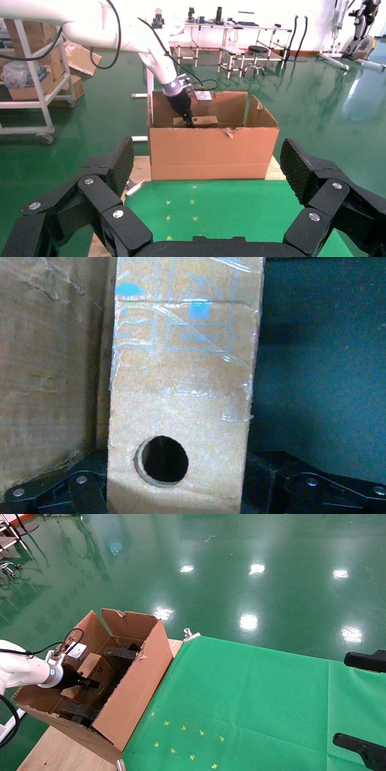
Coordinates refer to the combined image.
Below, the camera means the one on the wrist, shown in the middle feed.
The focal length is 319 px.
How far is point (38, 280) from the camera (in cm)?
11.4
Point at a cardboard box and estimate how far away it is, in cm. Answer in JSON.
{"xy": [181, 425], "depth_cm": 11.7}
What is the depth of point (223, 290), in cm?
11.0
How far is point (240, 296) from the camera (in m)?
0.109
